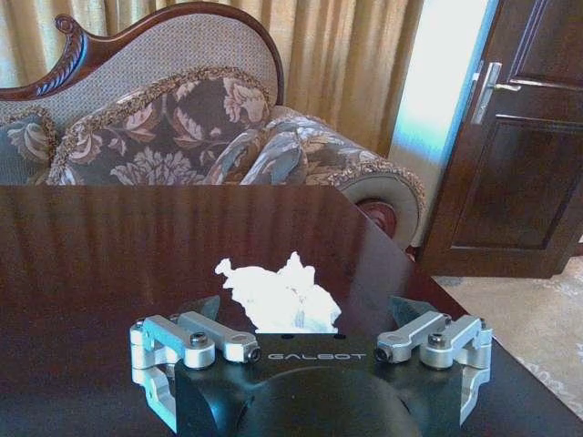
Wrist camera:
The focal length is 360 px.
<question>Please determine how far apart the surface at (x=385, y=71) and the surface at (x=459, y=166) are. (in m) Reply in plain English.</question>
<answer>approx 0.96 metres</answer>
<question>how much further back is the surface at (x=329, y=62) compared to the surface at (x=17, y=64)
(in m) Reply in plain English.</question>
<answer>0.48 metres behind.</answer>
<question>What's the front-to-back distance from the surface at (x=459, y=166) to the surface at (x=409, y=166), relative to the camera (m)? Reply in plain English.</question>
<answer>0.28 metres.</answer>
